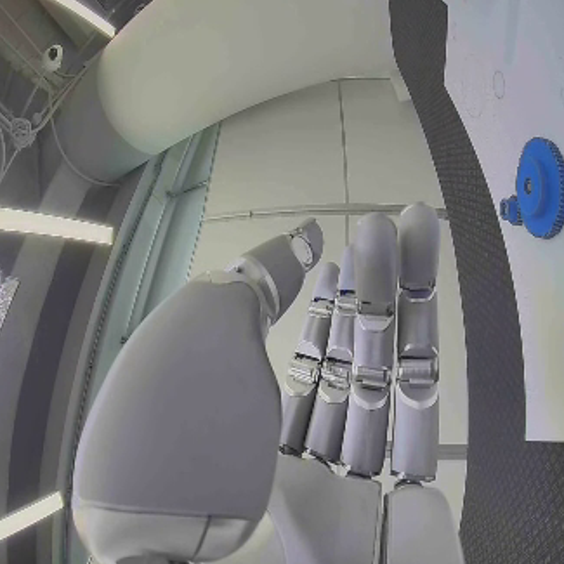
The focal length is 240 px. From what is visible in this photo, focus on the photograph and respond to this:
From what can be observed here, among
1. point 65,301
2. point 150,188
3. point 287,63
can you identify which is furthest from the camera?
point 150,188

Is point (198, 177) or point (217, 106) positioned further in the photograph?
point (198, 177)

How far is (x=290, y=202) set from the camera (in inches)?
49.15

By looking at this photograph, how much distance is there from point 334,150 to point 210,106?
0.736 metres

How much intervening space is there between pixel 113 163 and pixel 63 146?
1.402 feet

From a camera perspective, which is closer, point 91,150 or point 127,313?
point 91,150

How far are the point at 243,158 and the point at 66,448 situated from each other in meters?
2.197

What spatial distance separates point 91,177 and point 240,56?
1.420m

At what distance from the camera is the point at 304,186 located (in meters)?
1.247

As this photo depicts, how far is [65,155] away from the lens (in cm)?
123.4

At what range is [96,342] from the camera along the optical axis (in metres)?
1.428

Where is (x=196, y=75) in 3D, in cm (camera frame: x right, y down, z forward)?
(-43.0, -91.4, 106.6)

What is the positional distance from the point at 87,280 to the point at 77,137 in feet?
2.903

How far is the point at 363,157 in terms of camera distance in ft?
3.874

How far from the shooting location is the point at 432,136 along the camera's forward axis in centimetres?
35.8

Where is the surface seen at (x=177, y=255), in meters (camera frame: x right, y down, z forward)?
(-0.817, -0.179, 1.745)

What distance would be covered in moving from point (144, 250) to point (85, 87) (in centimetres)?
113.0

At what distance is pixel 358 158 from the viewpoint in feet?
3.902

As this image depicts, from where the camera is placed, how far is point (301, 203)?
1.224m

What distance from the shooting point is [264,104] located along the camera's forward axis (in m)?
1.532

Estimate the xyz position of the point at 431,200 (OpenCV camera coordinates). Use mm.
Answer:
(718, -327, 1005)

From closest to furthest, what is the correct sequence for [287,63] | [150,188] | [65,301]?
[287,63] → [65,301] → [150,188]
